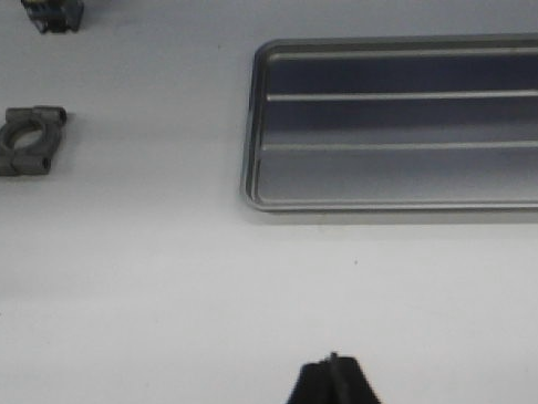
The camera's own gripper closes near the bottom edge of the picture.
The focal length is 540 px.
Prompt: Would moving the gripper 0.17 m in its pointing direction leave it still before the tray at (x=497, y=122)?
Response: yes

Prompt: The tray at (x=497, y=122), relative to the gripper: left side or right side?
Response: It's right for the tray at (x=497, y=122).

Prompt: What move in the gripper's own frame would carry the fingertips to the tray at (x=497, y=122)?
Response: It's 0.111 m to the right, 0.025 m up and 0.272 m forward in the gripper's frame.

